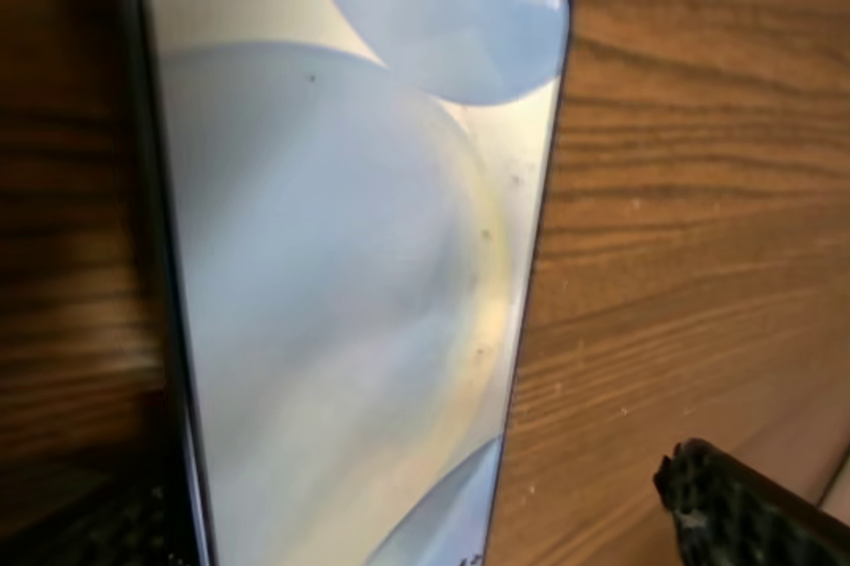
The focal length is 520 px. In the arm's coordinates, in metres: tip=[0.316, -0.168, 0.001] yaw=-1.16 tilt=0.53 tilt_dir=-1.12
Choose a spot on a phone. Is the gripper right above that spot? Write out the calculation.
Phone: pixel (351, 121)
Spot straight below the gripper: (378, 422)
Offset right in the image: about -0.003 m
Offset up in the image: about 0.060 m
Image right, in the arm's axes = (cos(yaw), sin(yaw)) = (cos(-1.16), sin(-1.16)) = (0.399, -0.917)
Image up, in the arm's axes = (-sin(yaw), cos(yaw)) = (0.917, 0.399)
Move = offset right * image right + offset up * image up = -0.003 * (0.399, -0.917) + 0.060 * (0.917, 0.399) = (0.054, 0.027) m
Target = tip + move = (0.316, -0.168) + (0.054, 0.027) = (0.370, -0.141) m
Length of the move = sqrt(0.054^2 + 0.027^2) = 0.060 m
Lined up (within 0.02 m)? 0.060 >= 0.02, so no
